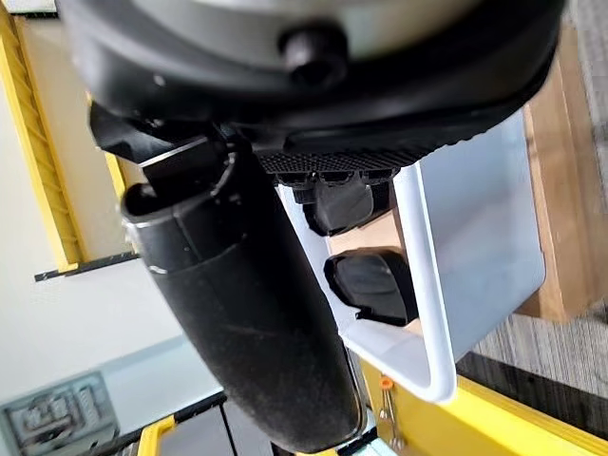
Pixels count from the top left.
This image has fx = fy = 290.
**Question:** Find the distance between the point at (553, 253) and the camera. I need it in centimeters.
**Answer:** around 40cm

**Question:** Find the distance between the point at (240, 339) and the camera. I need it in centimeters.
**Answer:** around 6cm

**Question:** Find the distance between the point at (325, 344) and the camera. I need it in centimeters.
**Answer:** around 7cm

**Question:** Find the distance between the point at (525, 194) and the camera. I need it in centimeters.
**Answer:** around 38cm

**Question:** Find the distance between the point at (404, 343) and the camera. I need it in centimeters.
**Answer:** around 47cm

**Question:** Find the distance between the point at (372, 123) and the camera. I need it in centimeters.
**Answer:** around 6cm

